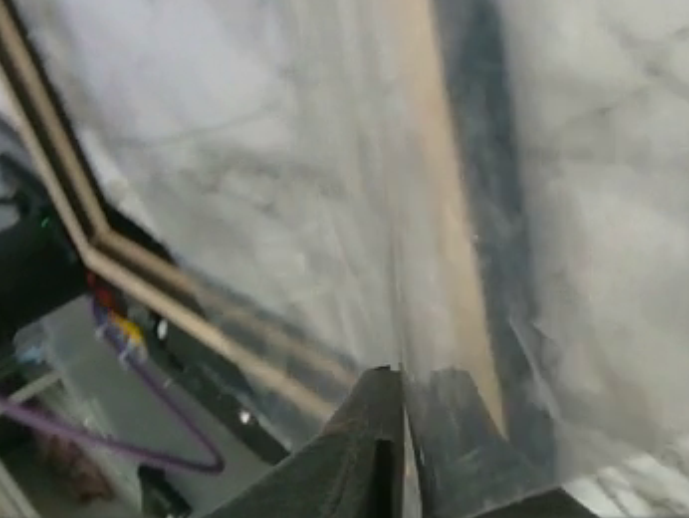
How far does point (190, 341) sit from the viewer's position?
0.48 meters

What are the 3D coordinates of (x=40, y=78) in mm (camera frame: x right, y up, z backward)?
(-153, 92, -423)

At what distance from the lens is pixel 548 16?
0.16 metres

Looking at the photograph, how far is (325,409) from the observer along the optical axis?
1.223 ft

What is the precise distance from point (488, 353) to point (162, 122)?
0.592 feet

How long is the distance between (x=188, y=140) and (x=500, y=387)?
0.17 meters

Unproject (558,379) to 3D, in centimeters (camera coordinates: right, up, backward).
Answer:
(6.1, -3.5, -21.9)

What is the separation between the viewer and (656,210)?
0.526 feet

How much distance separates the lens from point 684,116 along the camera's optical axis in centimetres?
14.4

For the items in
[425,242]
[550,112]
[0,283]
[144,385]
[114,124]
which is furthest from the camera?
[144,385]

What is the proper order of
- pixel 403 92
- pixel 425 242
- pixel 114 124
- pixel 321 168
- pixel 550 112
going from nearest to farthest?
pixel 550 112, pixel 403 92, pixel 425 242, pixel 321 168, pixel 114 124

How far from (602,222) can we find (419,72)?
6.1 cm

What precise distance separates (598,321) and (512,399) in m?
0.06

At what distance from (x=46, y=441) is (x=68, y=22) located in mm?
2854

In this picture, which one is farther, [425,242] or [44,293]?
[44,293]

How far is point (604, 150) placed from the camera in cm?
16.4

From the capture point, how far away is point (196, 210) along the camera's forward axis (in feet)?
1.21

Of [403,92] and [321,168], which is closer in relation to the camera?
[403,92]

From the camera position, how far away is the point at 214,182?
335 mm

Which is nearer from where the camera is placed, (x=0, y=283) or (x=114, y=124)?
(x=114, y=124)

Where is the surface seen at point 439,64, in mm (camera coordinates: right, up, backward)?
(23, 47, -191)

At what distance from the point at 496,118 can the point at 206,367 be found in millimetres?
336

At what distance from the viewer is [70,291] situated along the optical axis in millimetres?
548
